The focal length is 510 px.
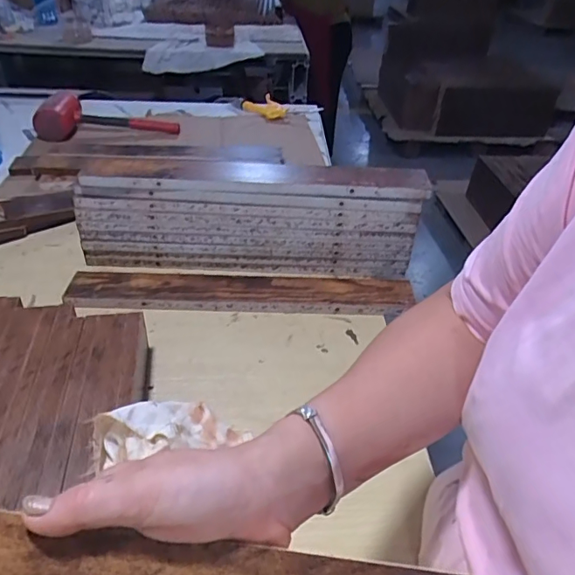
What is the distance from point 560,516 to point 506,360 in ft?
0.260

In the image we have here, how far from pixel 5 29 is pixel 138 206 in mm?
1958

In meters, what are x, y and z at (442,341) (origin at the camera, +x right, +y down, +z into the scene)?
(0.106, 0.037, 0.344)

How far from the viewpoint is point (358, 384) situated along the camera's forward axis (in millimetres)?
311

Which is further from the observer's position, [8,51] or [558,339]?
[8,51]

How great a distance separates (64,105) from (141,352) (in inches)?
35.23

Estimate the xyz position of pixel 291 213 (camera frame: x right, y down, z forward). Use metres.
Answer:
(0.005, -0.100, 0.686)

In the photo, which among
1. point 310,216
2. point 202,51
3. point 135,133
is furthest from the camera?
point 202,51

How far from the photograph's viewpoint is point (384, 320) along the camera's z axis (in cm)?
66.9

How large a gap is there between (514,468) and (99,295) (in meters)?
0.566

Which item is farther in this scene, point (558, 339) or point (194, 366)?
point (194, 366)

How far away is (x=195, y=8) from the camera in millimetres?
2262

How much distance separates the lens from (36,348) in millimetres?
525

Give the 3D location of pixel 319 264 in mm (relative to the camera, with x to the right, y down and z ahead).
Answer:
(46, -34, 737)

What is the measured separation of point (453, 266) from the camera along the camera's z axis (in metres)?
2.501

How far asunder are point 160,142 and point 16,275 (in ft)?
1.988

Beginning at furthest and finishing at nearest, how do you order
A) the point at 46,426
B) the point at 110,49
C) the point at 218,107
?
the point at 110,49 → the point at 218,107 → the point at 46,426

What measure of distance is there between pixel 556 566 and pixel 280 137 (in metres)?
1.204

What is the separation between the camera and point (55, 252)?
2.540ft

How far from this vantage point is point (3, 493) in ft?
1.318

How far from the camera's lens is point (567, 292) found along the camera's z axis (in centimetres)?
24.3

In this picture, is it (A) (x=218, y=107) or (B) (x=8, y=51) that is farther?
(B) (x=8, y=51)

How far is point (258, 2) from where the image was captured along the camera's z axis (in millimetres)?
2447
